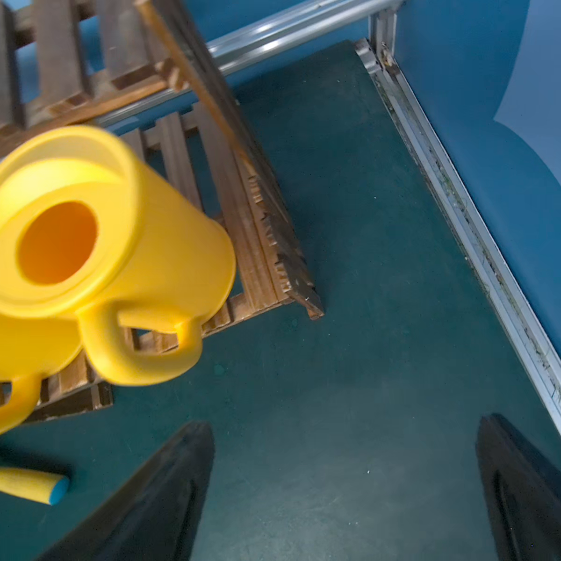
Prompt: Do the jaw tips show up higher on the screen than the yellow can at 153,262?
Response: no

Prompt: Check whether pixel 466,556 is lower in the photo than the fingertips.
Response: yes

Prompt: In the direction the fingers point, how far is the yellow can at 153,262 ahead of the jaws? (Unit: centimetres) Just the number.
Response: 8.6

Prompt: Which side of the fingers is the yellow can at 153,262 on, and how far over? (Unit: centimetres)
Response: 9.7 left

